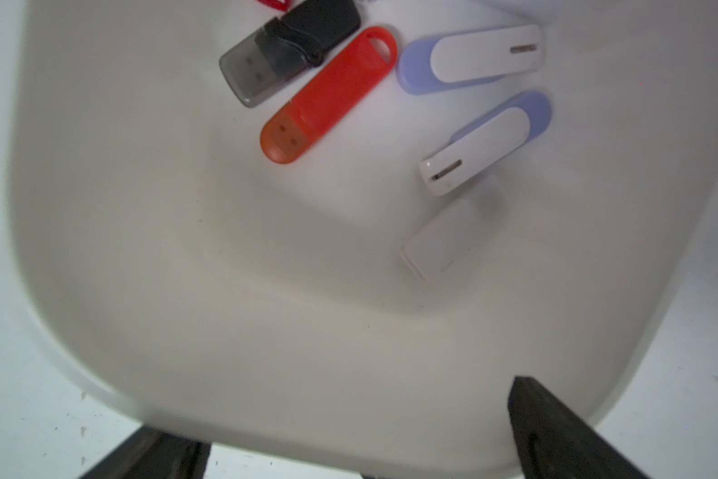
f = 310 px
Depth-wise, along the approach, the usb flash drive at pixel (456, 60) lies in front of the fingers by 0.076 metres.
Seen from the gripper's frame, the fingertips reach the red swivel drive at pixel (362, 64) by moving 0.002 metres right, 0.086 metres up and 0.072 metres forward.
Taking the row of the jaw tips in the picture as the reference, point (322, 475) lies below it.
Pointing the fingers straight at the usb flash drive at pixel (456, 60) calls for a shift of 0.041 metres right and 0.087 metres up.
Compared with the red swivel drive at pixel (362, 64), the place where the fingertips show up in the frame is lower.
